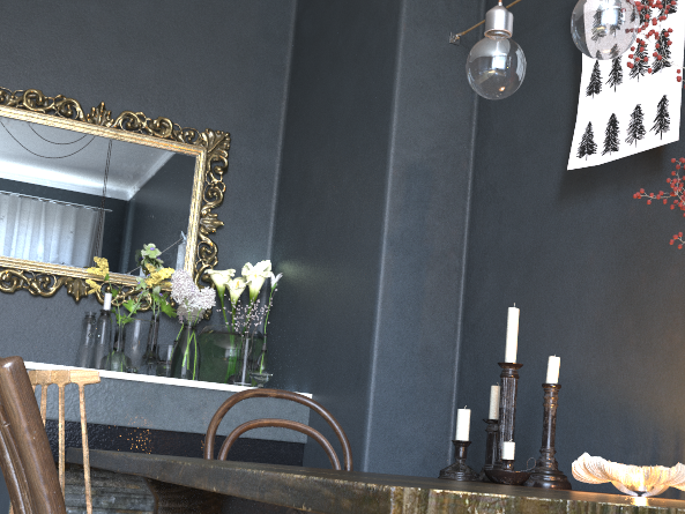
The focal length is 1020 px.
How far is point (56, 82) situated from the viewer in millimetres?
3991

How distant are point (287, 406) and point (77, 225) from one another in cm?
110

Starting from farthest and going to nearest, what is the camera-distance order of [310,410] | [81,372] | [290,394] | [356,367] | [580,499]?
1. [310,410]
2. [356,367]
3. [290,394]
4. [81,372]
5. [580,499]

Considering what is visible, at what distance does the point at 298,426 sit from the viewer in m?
2.65

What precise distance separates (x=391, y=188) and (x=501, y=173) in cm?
35

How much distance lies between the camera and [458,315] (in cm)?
327

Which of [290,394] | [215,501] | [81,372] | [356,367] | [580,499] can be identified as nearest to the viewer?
[580,499]

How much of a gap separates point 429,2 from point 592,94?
3.11 ft

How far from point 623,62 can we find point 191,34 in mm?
2192

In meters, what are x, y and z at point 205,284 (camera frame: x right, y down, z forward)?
(-0.55, 0.11, 4.10)

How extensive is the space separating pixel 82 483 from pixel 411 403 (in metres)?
1.37

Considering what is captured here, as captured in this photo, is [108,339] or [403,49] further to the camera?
[108,339]

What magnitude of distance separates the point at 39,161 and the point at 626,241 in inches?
90.9

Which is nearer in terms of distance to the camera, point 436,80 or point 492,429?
point 492,429

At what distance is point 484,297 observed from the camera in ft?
10.4

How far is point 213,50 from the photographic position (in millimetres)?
4264

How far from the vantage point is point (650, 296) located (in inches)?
95.5

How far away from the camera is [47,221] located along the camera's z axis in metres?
3.88

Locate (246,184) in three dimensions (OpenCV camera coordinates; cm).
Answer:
(-39, -30, 423)

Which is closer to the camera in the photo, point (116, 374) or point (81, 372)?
point (81, 372)

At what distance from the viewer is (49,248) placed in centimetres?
386

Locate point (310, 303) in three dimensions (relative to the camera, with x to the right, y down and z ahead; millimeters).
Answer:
(-116, 168, 3711)

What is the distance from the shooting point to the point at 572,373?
2.67 m
